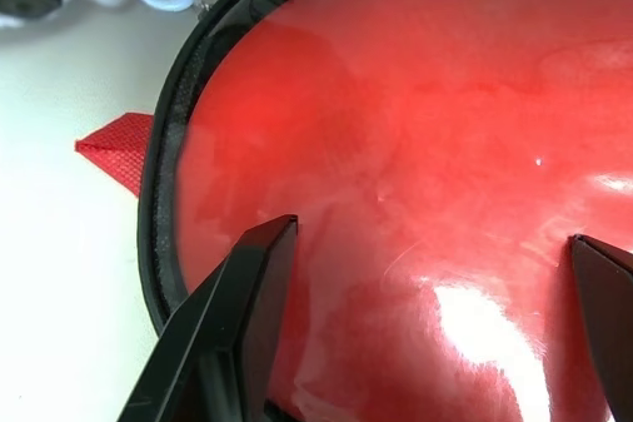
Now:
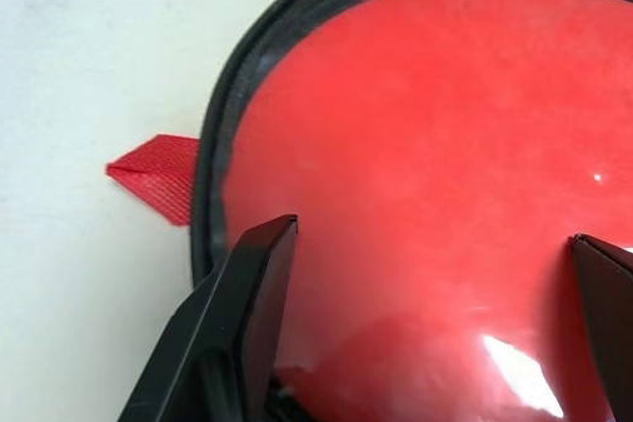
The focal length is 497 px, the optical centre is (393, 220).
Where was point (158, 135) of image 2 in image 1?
[126, 113]
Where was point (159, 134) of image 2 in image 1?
[127, 112]
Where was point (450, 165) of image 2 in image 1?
[390, 147]
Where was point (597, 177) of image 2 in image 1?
[538, 161]
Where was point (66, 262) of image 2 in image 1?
[45, 226]
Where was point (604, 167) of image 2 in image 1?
[548, 153]
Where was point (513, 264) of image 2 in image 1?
[441, 247]
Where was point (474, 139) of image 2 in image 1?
[417, 122]
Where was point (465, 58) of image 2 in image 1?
[417, 39]
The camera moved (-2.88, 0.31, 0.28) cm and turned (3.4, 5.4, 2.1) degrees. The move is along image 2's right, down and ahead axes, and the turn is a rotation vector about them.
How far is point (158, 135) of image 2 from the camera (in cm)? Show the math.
Same point in image 1: (126, 113)
Lens distortion: small
Without the rotation = (126, 113) rotated by (-3.4, -5.4, -2.1) degrees = (62, 149)
Shift in x = 62 − 158 = -96 px
Pixels from centre = 62 − 393 = -331 px
Depth = (focal length × move right − pixels from centre × move ahead) ÷ shift = (497 × (-2.88) − (-331) × 0.28) ÷ (-96) = (-1431.36 − (-92.68)) ÷ (-96) = -1338.68 ÷ (-96) = 13.9 cm
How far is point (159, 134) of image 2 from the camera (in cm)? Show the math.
Same point in image 1: (127, 112)
Lens distortion: small
Without the rotation = (127, 112) rotated by (-3.4, -5.4, -2.1) degrees = (63, 148)
Shift in x = 63 − 159 = -96 px
Pixels from centre = 63 − 393 = -330 px
Depth = (focal length × move right − pixels from centre × move ahead) ÷ shift = (497 × (-2.88) − (-330) × 0.28) ÷ (-96) = (-1431.36 − (-92.4)) ÷ (-96) = -1338.96 ÷ (-96) = 13.9 cm
